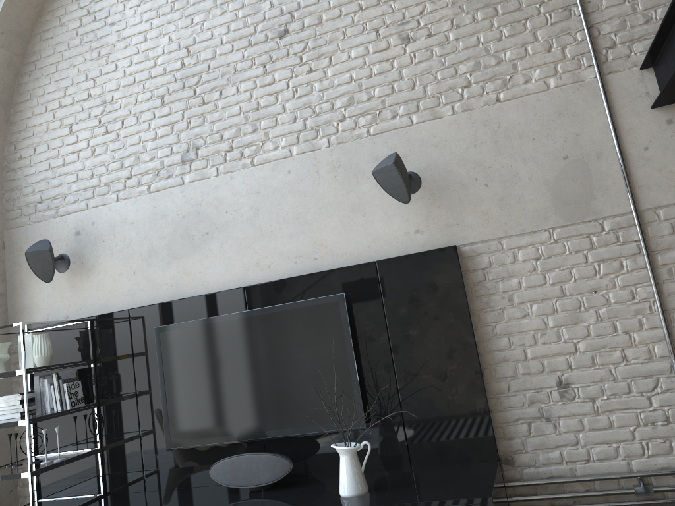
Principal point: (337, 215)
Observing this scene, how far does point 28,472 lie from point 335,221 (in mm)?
2282

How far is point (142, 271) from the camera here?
13.3 ft

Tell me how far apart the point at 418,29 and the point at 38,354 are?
3.16 metres

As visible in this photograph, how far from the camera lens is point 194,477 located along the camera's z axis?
3636 mm

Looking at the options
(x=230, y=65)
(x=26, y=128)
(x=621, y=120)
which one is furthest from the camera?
(x=26, y=128)

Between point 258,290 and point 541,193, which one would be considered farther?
point 258,290

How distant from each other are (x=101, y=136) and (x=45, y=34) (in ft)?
3.47

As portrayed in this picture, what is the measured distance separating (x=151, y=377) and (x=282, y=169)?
1611 millimetres

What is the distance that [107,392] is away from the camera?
3.91 m

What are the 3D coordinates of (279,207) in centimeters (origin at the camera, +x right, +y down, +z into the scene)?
(-38, -5, 380)

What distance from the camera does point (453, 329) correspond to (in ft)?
10.7

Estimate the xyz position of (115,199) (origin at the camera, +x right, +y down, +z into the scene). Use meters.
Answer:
(-1.61, -0.11, 4.22)

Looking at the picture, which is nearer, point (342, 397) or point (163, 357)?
point (342, 397)

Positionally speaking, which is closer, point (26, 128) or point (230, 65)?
point (230, 65)

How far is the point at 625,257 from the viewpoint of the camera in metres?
3.13

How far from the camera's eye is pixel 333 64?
3822 millimetres

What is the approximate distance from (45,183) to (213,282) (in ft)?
5.46

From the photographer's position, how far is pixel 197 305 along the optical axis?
12.4 feet

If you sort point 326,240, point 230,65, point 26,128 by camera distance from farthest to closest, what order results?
point 26,128, point 230,65, point 326,240

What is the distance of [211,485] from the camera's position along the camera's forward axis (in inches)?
142

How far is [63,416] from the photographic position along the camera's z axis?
400cm

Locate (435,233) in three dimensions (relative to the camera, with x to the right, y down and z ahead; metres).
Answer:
(0.58, 0.11, 3.46)

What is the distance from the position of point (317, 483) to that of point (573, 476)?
1369 mm
